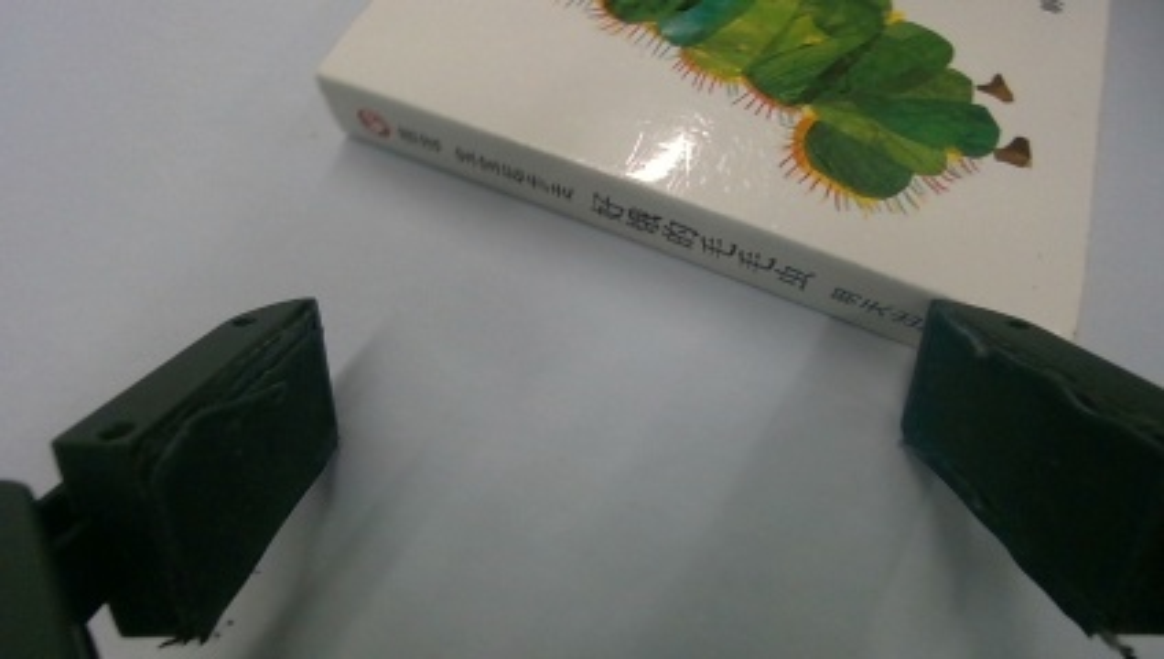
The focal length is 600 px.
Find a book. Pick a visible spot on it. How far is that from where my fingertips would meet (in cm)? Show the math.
Where the fingertips would meet: pixel (636, 363), depth ≈ 11.2 cm
Book: pixel (770, 135), depth ≈ 9.9 cm
Forward = object depth − fingertip depth = 9.9 − 11.2 = -1.3 cm
Right of the fingertips ≈ 2.1 cm
Down from the fingertips ≈ -3.9 cm
Total distance = √(forward² + right² + down²) = √((-1.3)² + 2.1² + (-3.9)²) = 4.6 cm
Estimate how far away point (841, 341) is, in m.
0.102
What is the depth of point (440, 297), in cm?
10.4
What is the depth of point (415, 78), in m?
0.104
